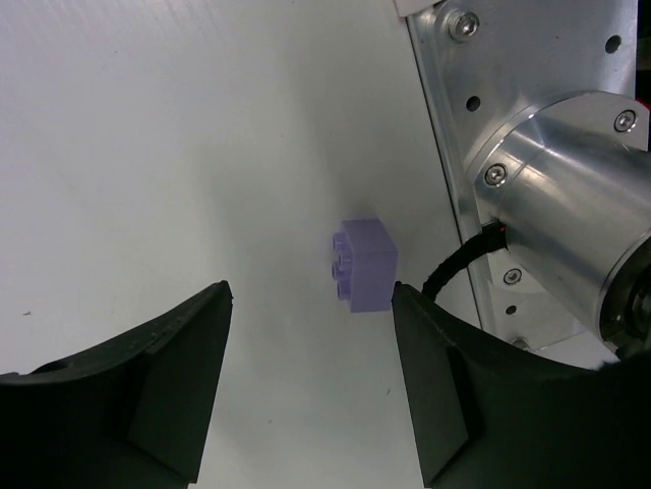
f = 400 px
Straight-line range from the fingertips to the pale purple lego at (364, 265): 31 mm.
